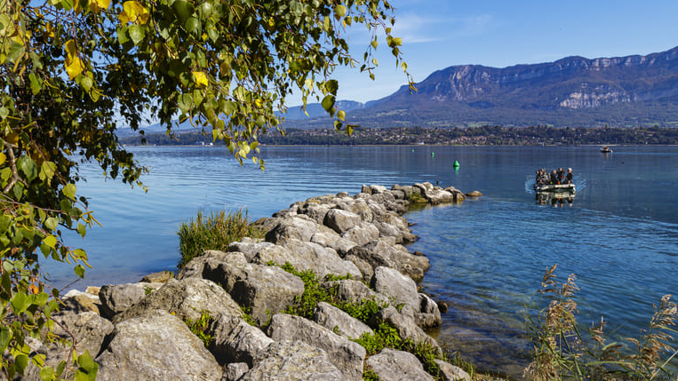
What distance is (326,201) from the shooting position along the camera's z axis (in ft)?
108

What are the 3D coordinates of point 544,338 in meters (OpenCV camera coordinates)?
(2.83, 2.04, 6.05)

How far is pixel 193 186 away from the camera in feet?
175

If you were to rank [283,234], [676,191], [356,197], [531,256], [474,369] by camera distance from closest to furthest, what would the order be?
1. [474,369]
2. [283,234]
3. [531,256]
4. [356,197]
5. [676,191]

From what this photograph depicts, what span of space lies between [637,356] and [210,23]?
5.97 meters

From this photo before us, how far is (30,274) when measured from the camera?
3124 mm

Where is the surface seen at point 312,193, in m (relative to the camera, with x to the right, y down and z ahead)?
(-2.85, 0.28, 46.82)

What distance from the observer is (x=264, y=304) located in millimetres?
9436

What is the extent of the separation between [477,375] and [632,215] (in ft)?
103

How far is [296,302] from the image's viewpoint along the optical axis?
9897mm

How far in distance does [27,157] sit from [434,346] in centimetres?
920

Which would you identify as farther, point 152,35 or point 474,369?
point 474,369

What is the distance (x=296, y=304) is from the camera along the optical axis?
9.87m

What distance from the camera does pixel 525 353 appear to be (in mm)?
11126

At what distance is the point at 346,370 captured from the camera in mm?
7332

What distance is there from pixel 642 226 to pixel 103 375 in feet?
110

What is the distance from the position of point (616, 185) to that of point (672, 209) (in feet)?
70.7

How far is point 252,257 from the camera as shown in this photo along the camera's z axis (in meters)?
11.8

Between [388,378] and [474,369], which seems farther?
[474,369]

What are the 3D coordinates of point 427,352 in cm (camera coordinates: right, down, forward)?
(192, 350, 951)

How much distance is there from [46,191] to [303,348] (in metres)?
3.86

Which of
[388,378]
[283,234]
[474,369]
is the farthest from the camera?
[283,234]

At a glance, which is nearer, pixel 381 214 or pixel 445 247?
pixel 445 247
